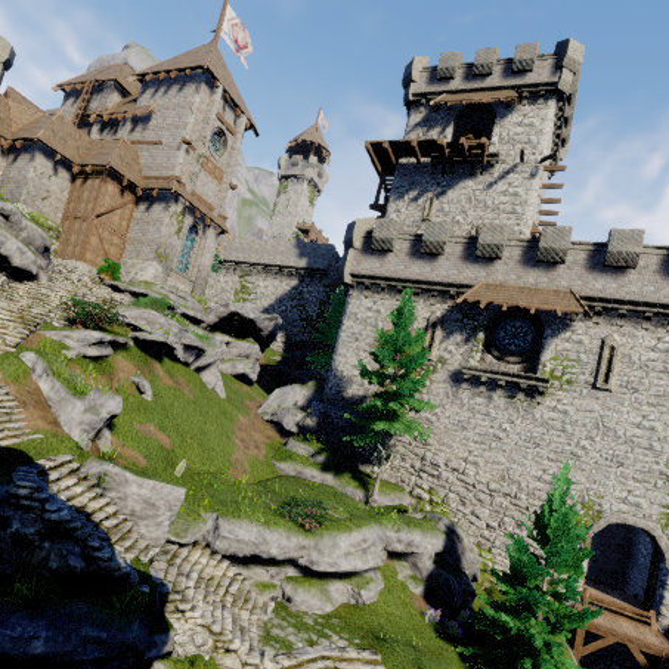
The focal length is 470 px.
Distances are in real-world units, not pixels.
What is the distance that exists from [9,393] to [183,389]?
9.66 meters

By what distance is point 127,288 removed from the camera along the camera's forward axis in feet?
96.1

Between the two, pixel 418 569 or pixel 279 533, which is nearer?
pixel 279 533

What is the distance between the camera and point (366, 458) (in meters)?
25.9

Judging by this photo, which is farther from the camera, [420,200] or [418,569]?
[420,200]

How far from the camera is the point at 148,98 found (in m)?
35.8

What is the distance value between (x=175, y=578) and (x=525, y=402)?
19.2 meters

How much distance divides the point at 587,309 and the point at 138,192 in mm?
28694

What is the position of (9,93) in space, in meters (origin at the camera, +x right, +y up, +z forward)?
(-34.44, 25.27, 49.45)

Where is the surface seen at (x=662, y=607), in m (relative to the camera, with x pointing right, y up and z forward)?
(13.99, -11.80, 20.62)

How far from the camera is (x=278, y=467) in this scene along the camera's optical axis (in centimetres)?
2348

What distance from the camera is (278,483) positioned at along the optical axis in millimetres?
21119

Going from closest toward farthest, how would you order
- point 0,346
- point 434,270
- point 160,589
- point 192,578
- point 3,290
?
point 160,589
point 192,578
point 0,346
point 3,290
point 434,270

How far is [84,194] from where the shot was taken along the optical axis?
3110cm

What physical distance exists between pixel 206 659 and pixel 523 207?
3140cm

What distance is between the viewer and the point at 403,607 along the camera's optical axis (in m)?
17.0

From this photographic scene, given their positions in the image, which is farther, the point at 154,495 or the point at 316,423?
the point at 316,423

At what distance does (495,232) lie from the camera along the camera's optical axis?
26610 mm

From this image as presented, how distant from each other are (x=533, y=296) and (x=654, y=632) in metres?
15.6

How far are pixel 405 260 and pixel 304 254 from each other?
1968 centimetres

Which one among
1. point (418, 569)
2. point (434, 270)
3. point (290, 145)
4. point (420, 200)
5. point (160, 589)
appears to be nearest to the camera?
point (160, 589)

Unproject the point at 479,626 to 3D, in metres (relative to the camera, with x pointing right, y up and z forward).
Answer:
(4.81, -9.82, 15.51)

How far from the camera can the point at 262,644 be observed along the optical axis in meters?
12.7
